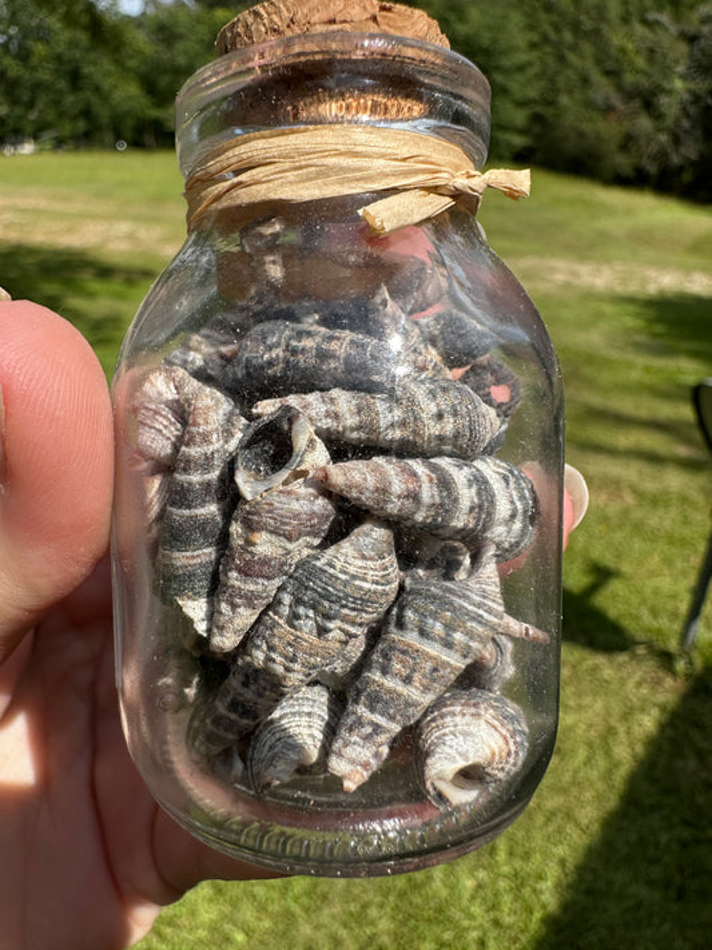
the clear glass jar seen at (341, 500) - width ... 3.8 centimeters
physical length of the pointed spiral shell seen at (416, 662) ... 2.2 centimeters
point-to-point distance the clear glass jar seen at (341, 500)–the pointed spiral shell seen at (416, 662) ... 1.5 centimeters
